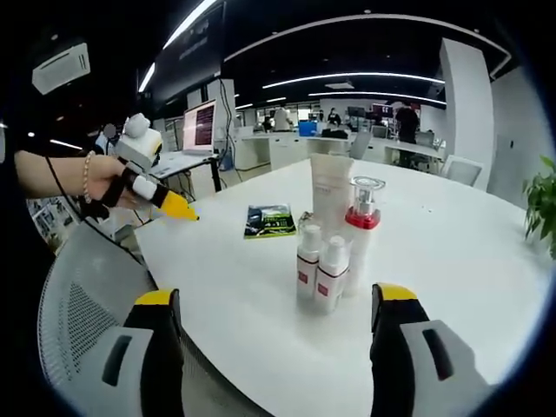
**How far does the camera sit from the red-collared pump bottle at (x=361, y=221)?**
18.6 centimetres

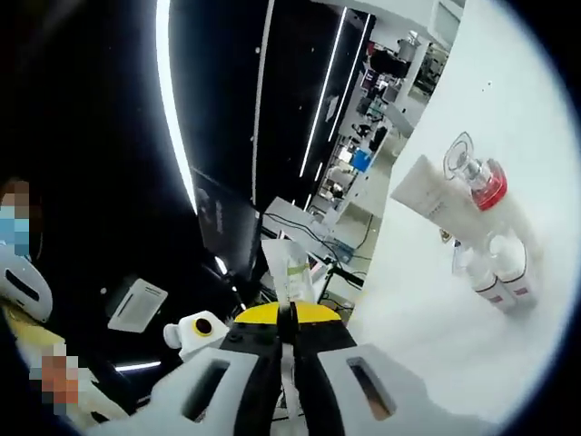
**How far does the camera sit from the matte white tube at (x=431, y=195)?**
13.8 centimetres

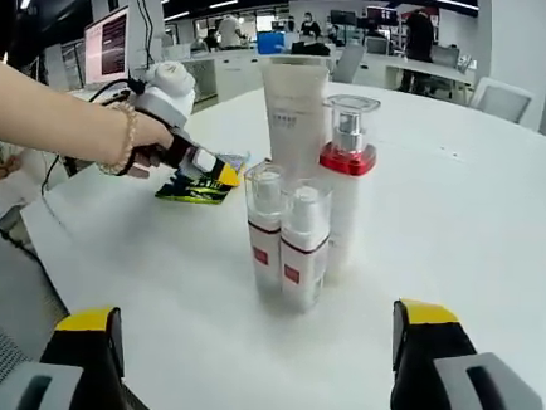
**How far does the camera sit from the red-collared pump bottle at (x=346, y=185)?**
18.7 centimetres

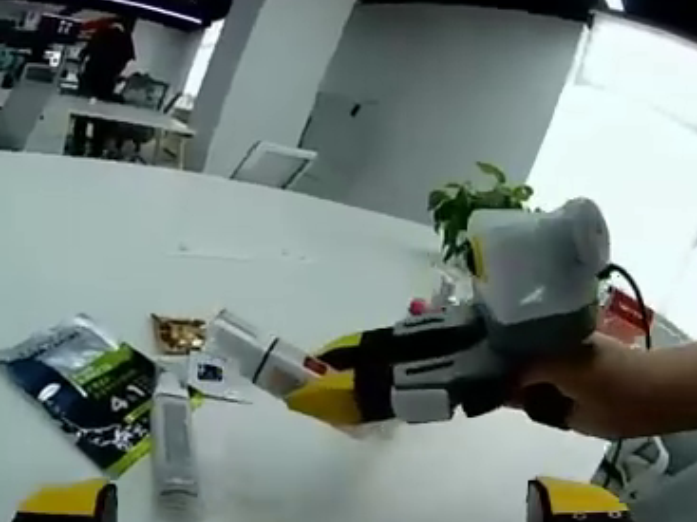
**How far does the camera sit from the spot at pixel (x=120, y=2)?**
466.6 centimetres

